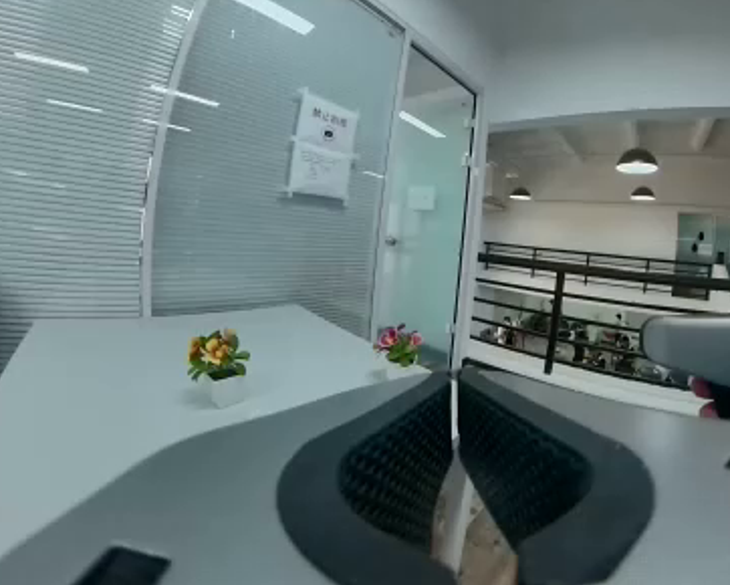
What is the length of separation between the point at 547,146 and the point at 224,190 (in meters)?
4.672

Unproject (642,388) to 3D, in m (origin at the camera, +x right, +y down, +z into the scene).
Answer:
(2.018, 0.867, 1.725)

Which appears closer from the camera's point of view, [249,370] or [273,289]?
[249,370]

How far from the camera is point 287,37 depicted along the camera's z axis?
108.1 cm

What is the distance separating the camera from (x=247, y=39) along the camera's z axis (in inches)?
39.13

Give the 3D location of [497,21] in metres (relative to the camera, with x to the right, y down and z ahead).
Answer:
(1.120, -2.569, 1.971)

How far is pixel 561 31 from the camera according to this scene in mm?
1551

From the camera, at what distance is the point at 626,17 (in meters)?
1.119

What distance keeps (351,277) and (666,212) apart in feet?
17.856

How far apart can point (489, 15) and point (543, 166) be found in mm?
3029

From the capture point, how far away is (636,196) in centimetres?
355.9

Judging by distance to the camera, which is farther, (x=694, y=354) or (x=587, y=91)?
(x=587, y=91)

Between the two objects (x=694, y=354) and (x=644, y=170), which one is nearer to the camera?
(x=694, y=354)

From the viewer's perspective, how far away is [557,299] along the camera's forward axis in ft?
6.502

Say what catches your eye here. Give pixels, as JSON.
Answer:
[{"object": "table", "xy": [73, 404]}]

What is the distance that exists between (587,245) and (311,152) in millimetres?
4856

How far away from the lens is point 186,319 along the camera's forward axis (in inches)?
42.92

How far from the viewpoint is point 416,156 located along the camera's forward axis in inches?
92.43
